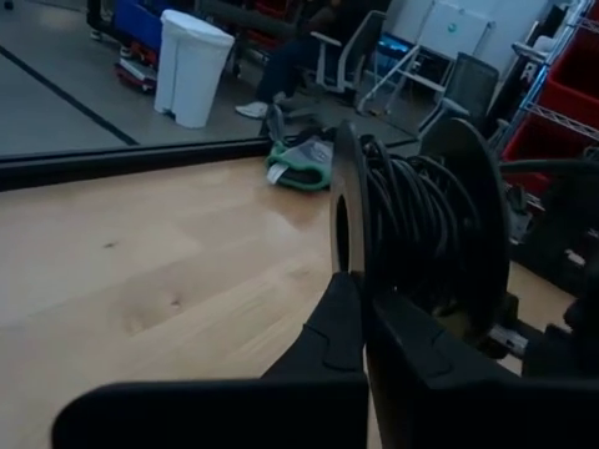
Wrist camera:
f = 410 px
camera to the surface at 552,110 distance pls
Answer:
60.2in.
camera to the surface at 598,95 distance pls
Answer:
58.1in.
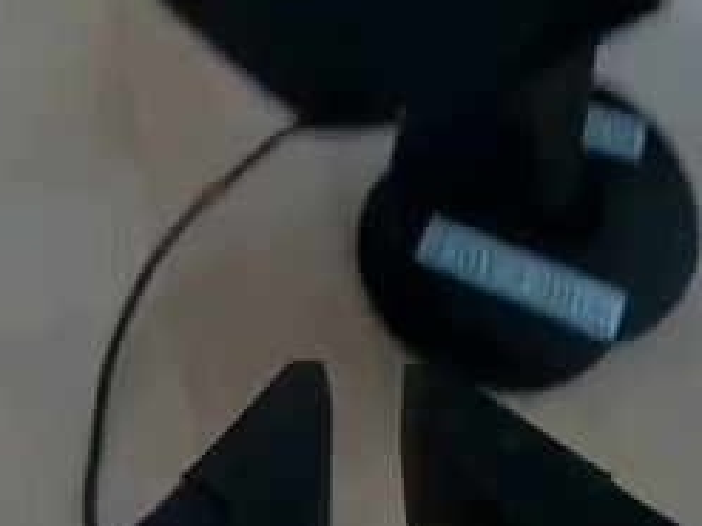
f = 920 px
camera to the surface at 211,146 distance pls
Answer:
8.8in.
camera to the surface at 106,194 distance pls
Answer:
8.4in.
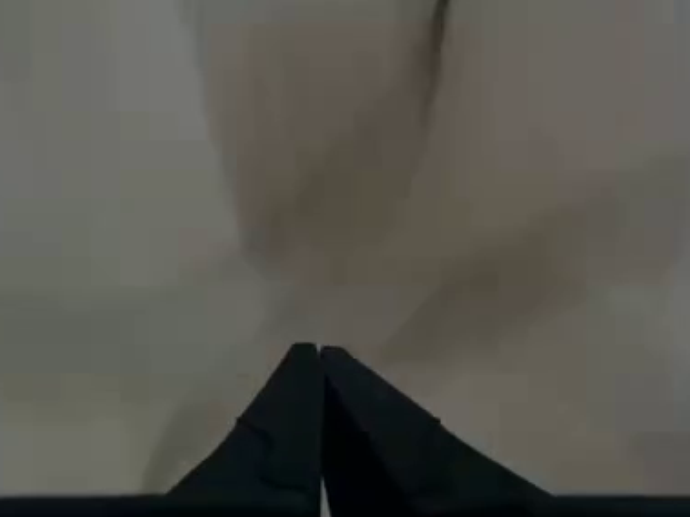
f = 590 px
camera to the surface at 299,11 distance pls
Answer:
4.8in.
camera to the surface at 81,277 distance pls
Answer:
5.4in.
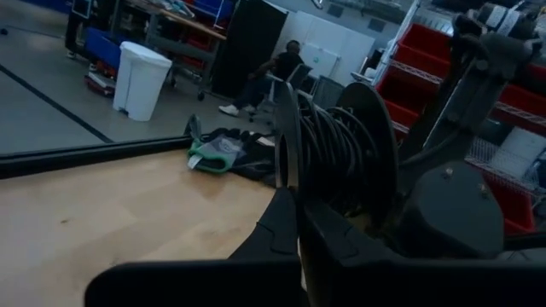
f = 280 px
camera to the surface at 114,40 distance pls
Answer:
113.4in.
camera to the surface at 160,17 distance pls
Answer:
132.0in.
